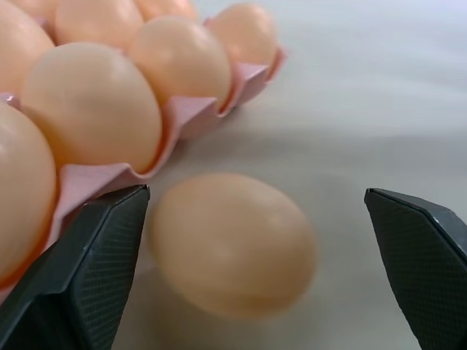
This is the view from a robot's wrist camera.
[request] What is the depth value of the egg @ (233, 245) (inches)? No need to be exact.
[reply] 3 in.
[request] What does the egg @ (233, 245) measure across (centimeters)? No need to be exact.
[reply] 5 cm.
